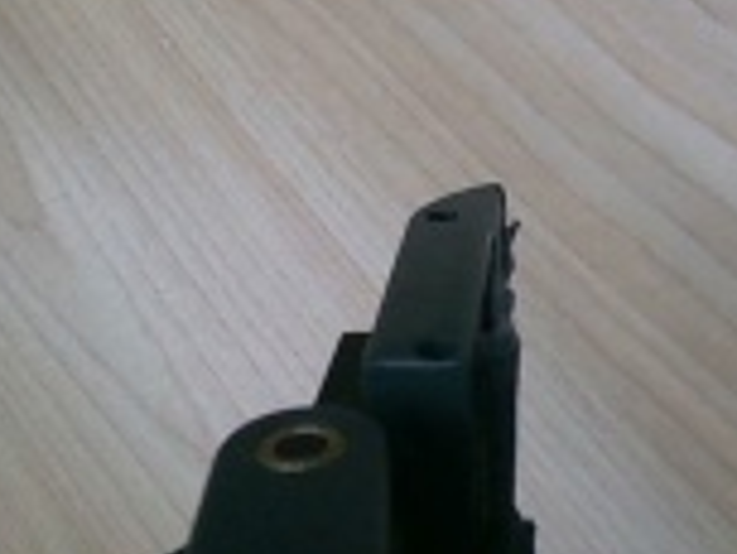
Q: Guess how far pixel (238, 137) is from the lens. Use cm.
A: 18.5 cm
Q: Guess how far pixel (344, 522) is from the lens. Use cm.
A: 6.5 cm
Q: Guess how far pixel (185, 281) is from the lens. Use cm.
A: 18.4 cm
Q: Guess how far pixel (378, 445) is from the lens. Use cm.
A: 7.2 cm
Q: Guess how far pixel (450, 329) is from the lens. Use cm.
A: 7.7 cm
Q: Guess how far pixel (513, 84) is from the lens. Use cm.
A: 16.9 cm
